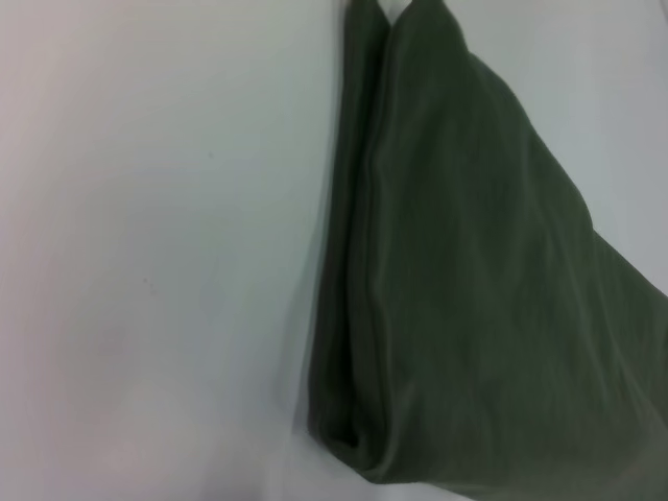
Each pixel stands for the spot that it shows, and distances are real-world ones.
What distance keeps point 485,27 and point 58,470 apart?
0.350m

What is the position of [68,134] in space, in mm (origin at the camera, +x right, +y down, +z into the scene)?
(-63, -30, 156)

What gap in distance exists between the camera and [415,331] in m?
0.229

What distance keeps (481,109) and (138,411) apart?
20.1 centimetres

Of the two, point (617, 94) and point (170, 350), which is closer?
point (170, 350)

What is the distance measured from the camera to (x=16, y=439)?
0.445 feet

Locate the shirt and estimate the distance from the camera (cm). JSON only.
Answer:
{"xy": [458, 292], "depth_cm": 25.5}

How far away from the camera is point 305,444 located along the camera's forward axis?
0.205 metres

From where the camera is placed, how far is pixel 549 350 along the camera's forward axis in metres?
0.304

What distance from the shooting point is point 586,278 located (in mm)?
382

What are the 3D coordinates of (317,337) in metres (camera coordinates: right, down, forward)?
(-0.003, 0.028, 0.217)

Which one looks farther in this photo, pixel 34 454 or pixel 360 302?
pixel 360 302

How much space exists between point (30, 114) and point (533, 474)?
0.237 m

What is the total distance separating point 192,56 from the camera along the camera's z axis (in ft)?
0.634

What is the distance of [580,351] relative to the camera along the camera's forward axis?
33.2cm

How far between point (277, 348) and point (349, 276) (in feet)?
0.124

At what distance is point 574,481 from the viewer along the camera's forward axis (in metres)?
0.306

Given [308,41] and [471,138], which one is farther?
[471,138]
